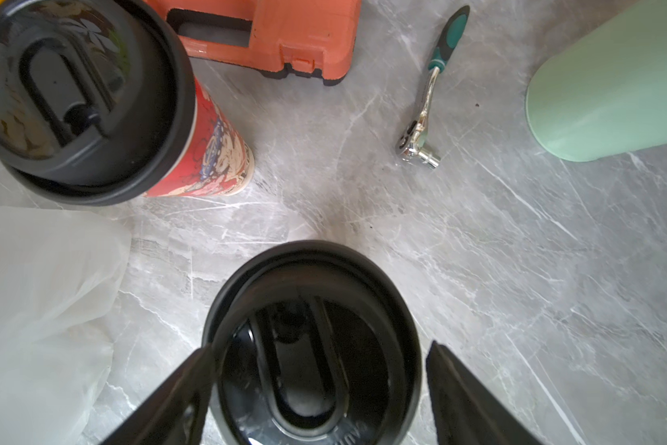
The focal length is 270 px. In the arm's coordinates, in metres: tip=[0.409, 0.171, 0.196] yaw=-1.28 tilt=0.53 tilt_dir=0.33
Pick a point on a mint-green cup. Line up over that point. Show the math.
Mint-green cup: at (616, 96)
Going straight down, the gripper lands at: (320, 273)
Offset right in the picture ≈ 0.216 m
Offset up in the picture ≈ 0.135 m
Picture right, in the arm's axes = (cos(yaw), sin(yaw)) = (cos(-1.28), sin(-1.28)) = (0.287, -0.958)
Picture up, in the arm's axes = (-sin(yaw), cos(yaw)) = (0.958, 0.287)
Move = offset right · picture right + offset up · picture up = 0.216 · (0.287, -0.958) + 0.135 · (0.958, 0.287) = (0.191, -0.168) m
Target = tip + move = (0.409, 0.171) + (0.191, -0.168) = (0.600, 0.003) m
Distance to move = √(0.191² + (-0.168)²) = 0.254 m
Lined up already (within 0.02 m)? 0.254 ≥ 0.02, so no
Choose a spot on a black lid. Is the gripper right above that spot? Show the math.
Black lid: at (81, 94)
Going straight down, the gripper lands at: (320, 273)
Offset right in the picture ≈ -0.088 m
Offset up in the picture ≈ 0.090 m
Picture right, in the arm's axes = (cos(yaw), sin(yaw)) = (cos(-1.28), sin(-1.28)) = (0.287, -0.958)
Picture up, in the arm's axes = (-sin(yaw), cos(yaw)) = (0.958, 0.287)
Move = offset right · picture right + offset up · picture up = -0.088 · (0.287, -0.958) + 0.090 · (0.958, 0.287) = (0.061, 0.110) m
Target = tip + move = (0.409, 0.171) + (0.061, 0.110) = (0.470, 0.281) m
Distance to move = √(0.061² + 0.110²) = 0.126 m
Lined up (within 0.02 m)? 0.126 ≥ 0.02, so no
